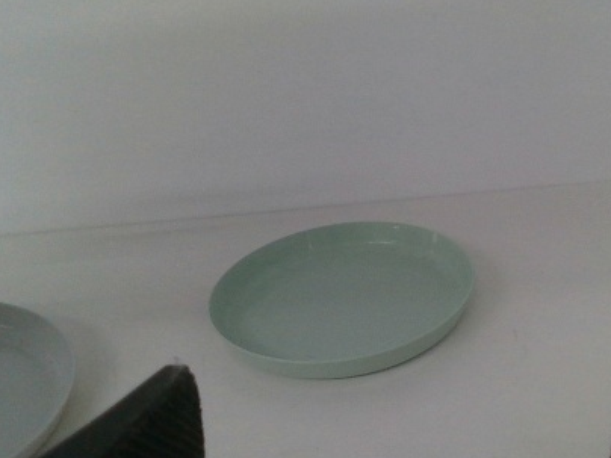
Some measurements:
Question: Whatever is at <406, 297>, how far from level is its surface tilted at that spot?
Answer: about 1 degree

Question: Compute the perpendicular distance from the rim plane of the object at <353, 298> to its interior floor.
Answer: about 0.6in

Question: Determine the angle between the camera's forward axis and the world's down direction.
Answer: about 65 degrees

